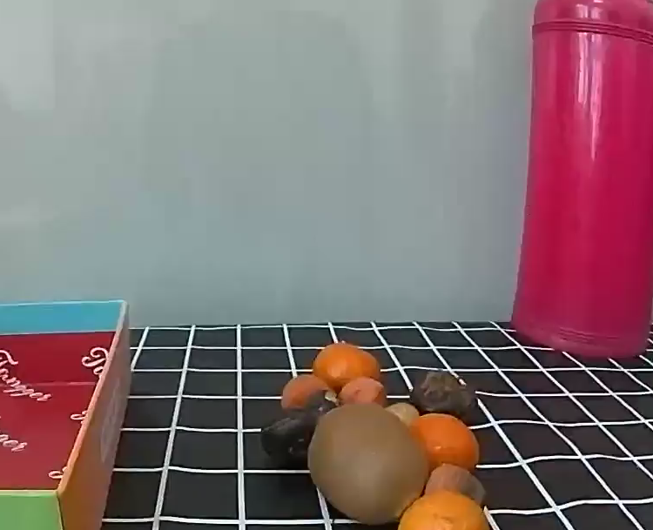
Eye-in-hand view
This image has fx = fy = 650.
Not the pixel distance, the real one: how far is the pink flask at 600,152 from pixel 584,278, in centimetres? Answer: Best guess: 10.8 centimetres.
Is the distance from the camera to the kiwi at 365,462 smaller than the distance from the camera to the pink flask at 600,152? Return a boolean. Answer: true
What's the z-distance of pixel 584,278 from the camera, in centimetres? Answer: 53.0 centimetres.
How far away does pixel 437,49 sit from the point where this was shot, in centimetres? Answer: Estimated at 58.6 centimetres.
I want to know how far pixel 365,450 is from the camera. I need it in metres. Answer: Depth: 0.277 metres.
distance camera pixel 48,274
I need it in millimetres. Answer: Roughly 571 millimetres from the viewpoint.
